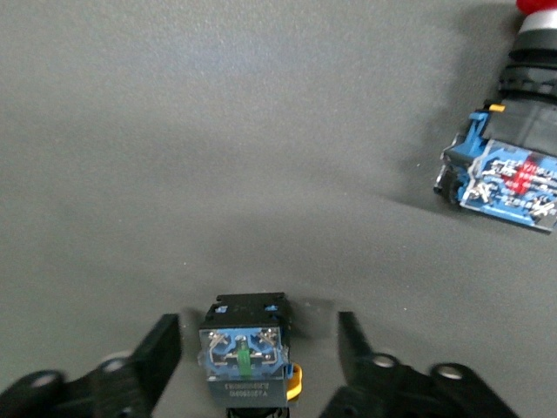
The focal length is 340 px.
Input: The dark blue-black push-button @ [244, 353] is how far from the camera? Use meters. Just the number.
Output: 0.138
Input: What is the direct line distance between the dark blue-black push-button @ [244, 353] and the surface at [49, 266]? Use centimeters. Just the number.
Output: 10.8
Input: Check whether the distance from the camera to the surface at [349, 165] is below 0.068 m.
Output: no
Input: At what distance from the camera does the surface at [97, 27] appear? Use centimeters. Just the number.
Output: 13.4
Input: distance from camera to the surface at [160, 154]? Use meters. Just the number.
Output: 0.146
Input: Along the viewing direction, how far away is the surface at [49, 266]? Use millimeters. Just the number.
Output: 165
